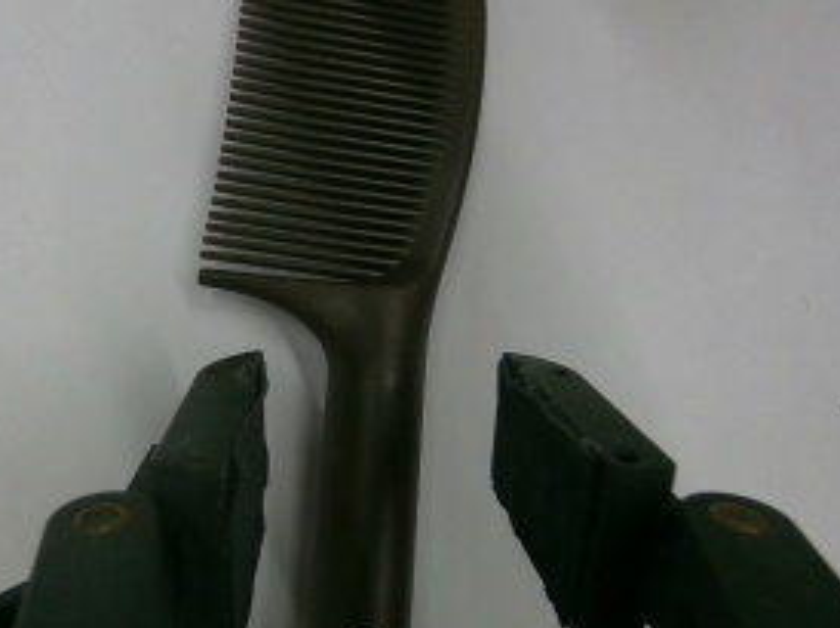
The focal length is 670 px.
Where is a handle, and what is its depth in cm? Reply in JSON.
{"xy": [363, 583], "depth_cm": 11.7}
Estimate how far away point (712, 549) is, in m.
0.062
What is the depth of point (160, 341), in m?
0.127
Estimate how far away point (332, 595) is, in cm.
11.7
